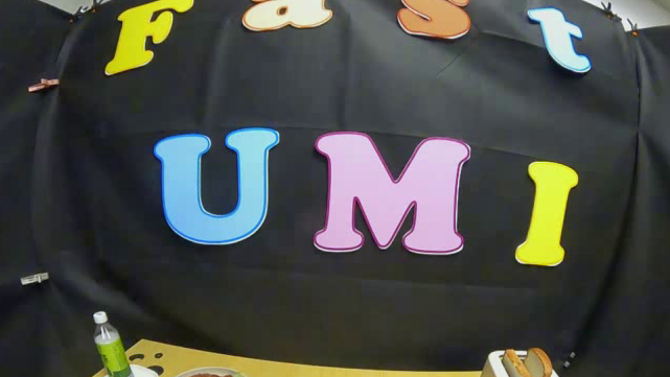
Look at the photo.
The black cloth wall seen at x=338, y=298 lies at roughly 80 cm from the camera.
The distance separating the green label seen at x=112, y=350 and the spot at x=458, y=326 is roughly 86 cm.
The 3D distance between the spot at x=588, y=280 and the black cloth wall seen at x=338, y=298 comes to 72 cm.
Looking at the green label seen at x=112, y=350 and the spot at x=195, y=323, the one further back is the spot at x=195, y=323.
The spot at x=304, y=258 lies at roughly 81 cm from the camera.
